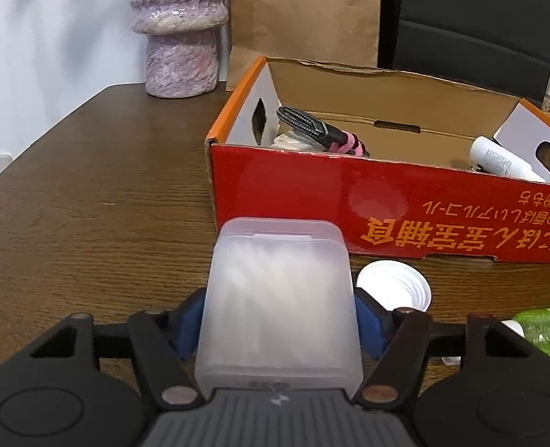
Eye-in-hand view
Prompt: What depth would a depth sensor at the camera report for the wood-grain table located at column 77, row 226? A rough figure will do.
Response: Depth: 23 cm.

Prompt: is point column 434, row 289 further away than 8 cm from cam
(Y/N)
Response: Y

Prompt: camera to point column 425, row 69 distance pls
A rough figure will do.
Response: 39 cm.

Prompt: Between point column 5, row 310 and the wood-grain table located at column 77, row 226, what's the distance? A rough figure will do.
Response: That's roughly 9 cm.

